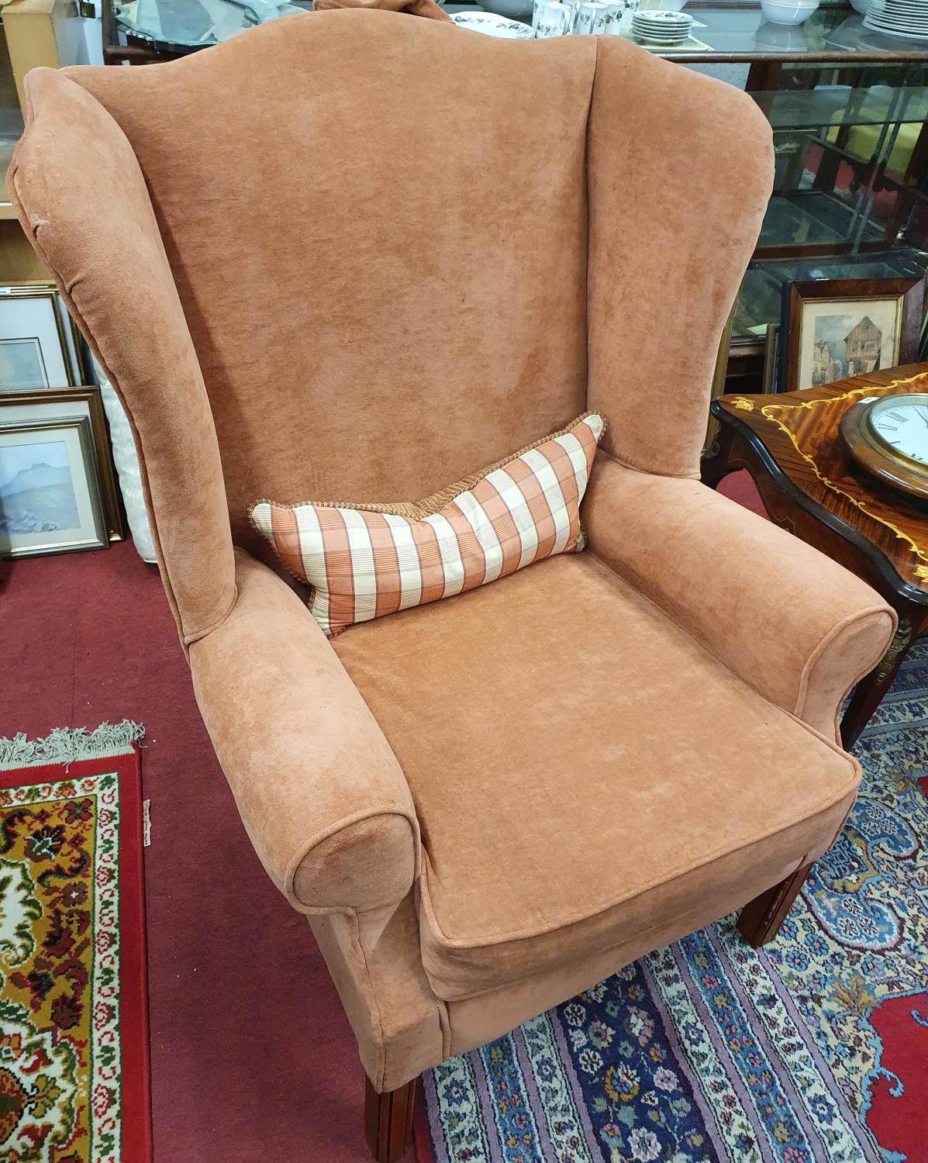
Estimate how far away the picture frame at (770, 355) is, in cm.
219.1
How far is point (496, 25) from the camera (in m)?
1.749
